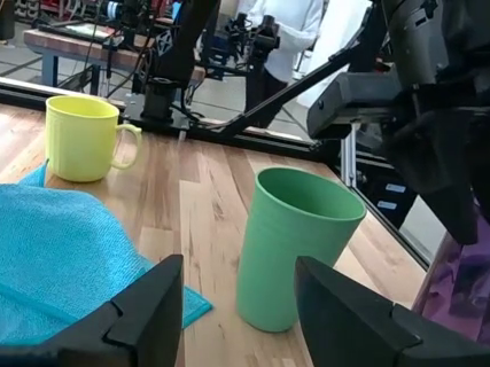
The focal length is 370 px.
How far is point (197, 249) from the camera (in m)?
0.40
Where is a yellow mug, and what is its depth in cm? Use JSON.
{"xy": [82, 137], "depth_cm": 43.6}
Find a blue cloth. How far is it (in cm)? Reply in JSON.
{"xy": [14, 270], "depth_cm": 28.0}
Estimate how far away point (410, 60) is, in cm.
21.5
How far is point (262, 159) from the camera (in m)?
0.72
